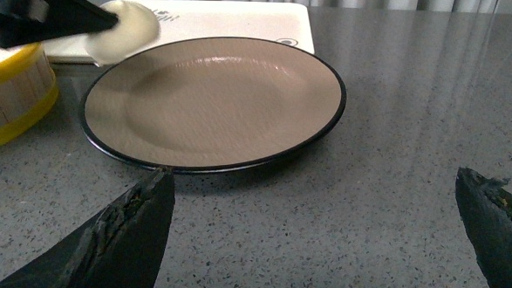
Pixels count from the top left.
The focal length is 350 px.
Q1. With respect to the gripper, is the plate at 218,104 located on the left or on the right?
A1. left

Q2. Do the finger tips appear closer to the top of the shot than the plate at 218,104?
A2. no

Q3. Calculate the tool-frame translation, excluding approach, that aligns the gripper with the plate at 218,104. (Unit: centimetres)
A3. left by 6.7 centimetres / down by 10.0 centimetres

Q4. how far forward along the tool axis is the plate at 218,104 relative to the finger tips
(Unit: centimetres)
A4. approximately 20.7 centimetres

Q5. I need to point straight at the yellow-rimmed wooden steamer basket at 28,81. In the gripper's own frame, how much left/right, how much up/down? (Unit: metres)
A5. left by 0.245 metres / down by 0.078 metres

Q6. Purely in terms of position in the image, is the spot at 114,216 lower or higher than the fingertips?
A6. lower

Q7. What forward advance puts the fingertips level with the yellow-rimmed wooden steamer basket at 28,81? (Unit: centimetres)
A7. approximately 21.2 centimetres

